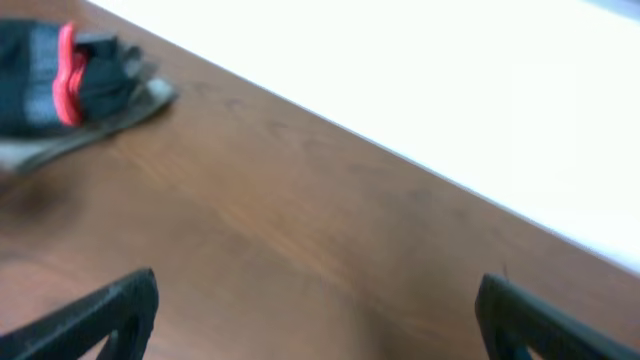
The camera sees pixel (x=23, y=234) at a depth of 17.6 in.
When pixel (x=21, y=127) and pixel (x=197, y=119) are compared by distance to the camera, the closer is pixel (x=21, y=127).
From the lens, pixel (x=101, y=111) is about 20.5 in away.
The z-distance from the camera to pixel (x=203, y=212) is 20.7 in.
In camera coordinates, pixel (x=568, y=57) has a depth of 18.5 in.
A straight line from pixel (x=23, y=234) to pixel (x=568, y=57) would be 32.2 in long.
